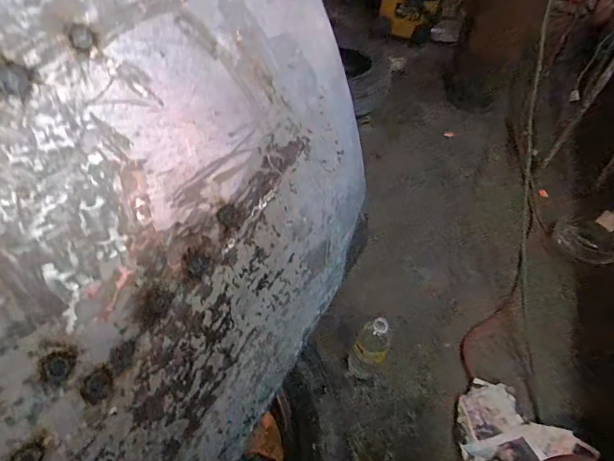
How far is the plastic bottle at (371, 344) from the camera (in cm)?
98.7
